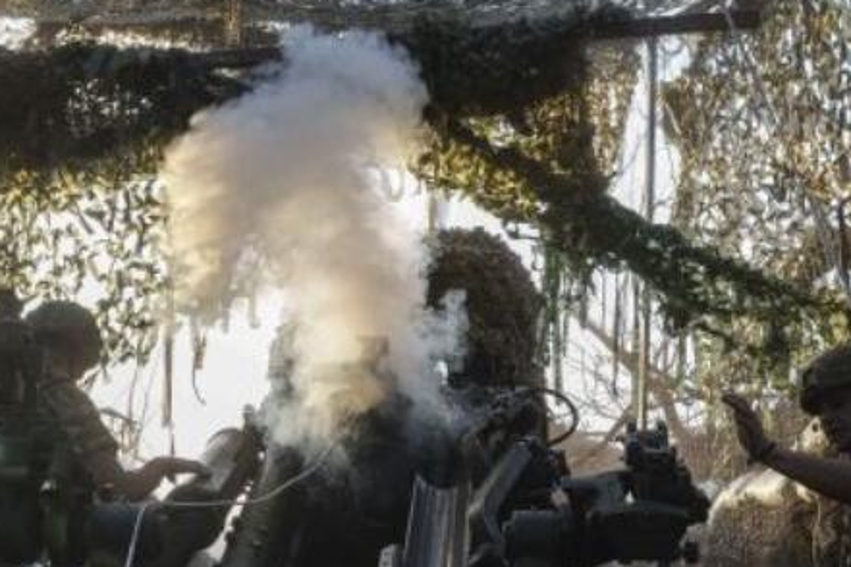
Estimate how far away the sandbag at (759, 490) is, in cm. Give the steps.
Edges: (717, 496), (796, 493)
Physical size ≈ 36.9 cm
Apparent size = √((796 − 717)² + (496 − 493)²) = 79 px
Focal length ≈ 1750 px
Distance = focal length × physical size ÷ apparent size = 1750 × 36.9 ÷ 79 = 817.4 cm
